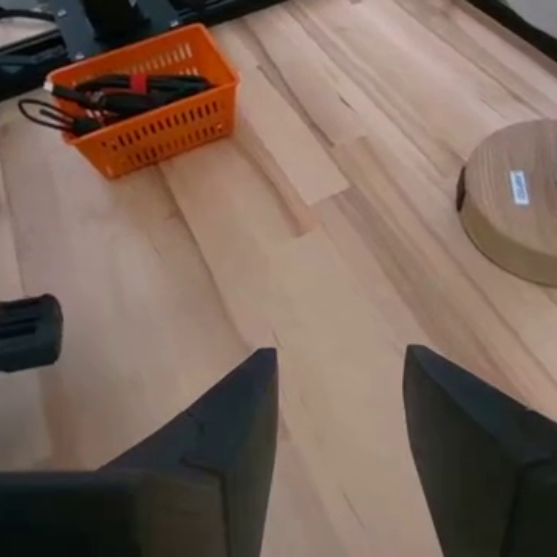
Along the approach direction, how far must the gripper still advance to reach the orange basket located at x=158, y=133? [centimetres] Roughly is fine.
Answer:
35 cm
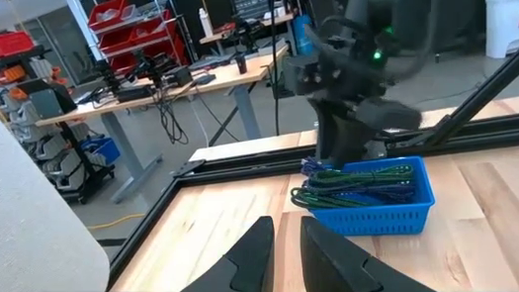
Along the approach direction, how far must the gripper still advance to reach the blue basket located at x=388, y=219? [centimetres] Roughly is fine.
Answer:
26 cm
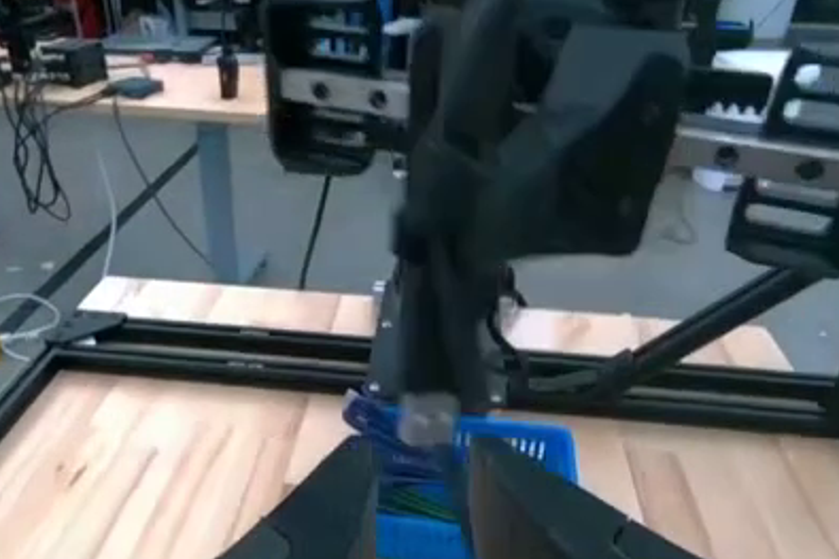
Along the approach direction, how far must the gripper still advance to reach the blue basket located at x=417, y=543? [centimetres] Roughly is fine.
Answer:
29 cm
